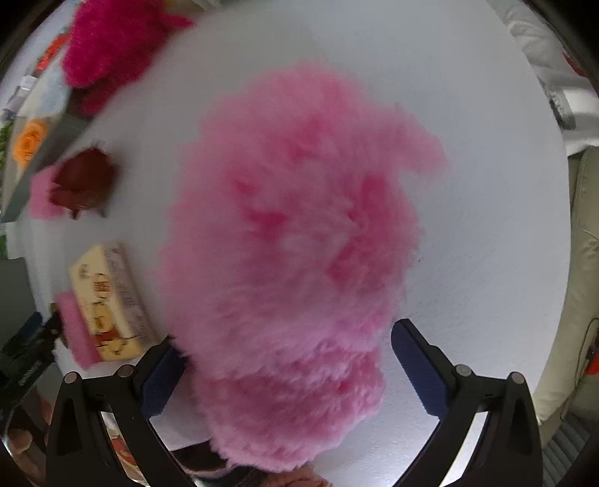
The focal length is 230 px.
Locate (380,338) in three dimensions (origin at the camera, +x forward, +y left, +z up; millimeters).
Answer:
(114, -47, -46)

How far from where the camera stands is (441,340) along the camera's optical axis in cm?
11.7

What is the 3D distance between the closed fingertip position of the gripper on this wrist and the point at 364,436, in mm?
118

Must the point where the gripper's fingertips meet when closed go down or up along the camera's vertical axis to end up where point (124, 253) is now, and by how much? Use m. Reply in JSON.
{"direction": "up", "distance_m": 0.037}

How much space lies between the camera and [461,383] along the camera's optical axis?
5.4cm

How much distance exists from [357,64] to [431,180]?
8.1 cm

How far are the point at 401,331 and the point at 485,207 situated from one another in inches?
3.59

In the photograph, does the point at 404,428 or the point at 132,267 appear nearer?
the point at 132,267

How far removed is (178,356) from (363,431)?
5.72 inches

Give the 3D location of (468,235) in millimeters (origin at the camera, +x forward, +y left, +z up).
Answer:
(106, -102, 12)

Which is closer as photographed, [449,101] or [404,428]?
[449,101]

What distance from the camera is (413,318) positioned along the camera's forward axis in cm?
11.7

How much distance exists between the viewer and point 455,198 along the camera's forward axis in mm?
104

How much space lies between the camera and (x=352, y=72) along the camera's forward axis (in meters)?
0.10

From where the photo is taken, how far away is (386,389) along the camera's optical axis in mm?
123

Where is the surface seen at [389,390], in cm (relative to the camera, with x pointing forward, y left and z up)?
(12.4, -6.3, -8.9)

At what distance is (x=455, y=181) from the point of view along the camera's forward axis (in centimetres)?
10.2

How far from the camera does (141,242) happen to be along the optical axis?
0.10 m

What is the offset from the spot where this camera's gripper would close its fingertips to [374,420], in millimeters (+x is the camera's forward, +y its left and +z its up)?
(0, -58, -84)

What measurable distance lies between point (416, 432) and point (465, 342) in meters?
0.09

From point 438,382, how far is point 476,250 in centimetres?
8.8

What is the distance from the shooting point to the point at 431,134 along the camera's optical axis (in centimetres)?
9.9

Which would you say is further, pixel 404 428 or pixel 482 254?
pixel 404 428

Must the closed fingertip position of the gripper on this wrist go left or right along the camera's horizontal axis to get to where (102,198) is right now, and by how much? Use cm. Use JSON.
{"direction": "left", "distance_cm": 11.7}
